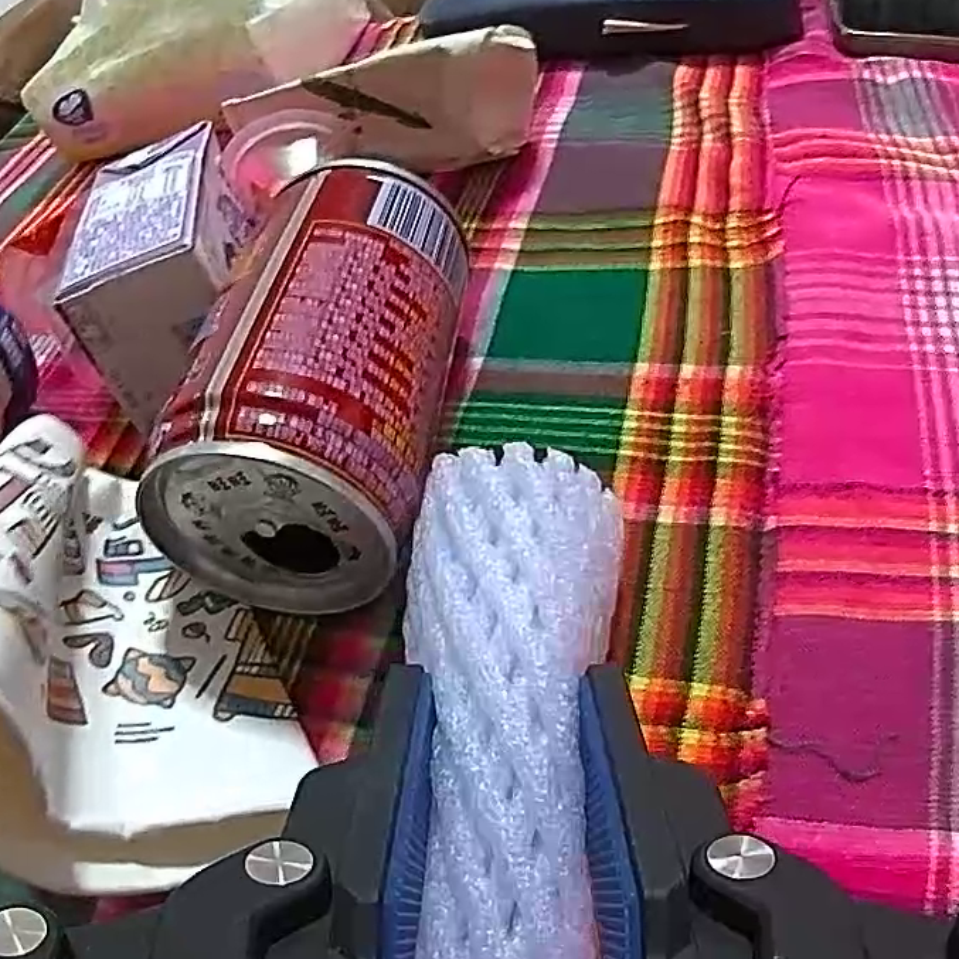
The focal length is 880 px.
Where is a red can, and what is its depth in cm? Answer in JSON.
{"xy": [281, 482], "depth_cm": 13.7}
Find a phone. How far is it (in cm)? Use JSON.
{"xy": [886, 9], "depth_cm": 26.5}
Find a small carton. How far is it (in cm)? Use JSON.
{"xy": [155, 245], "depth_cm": 17.7}
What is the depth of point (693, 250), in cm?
21.0
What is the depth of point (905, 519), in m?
0.148
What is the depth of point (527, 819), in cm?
9.7
